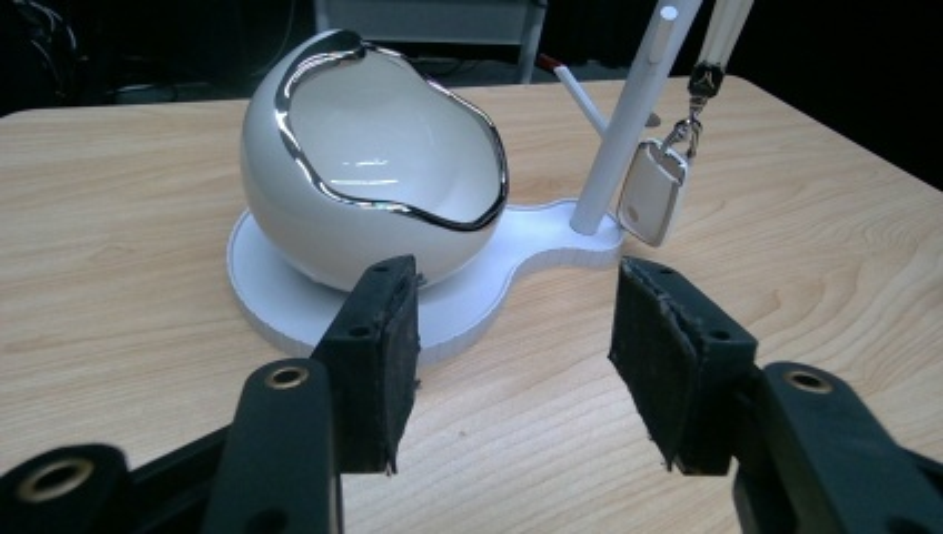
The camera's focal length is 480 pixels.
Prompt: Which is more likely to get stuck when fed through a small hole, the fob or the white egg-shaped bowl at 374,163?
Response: the white egg-shaped bowl

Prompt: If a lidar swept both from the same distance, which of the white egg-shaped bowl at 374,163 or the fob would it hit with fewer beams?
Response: the fob

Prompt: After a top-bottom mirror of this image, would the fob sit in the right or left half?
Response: right

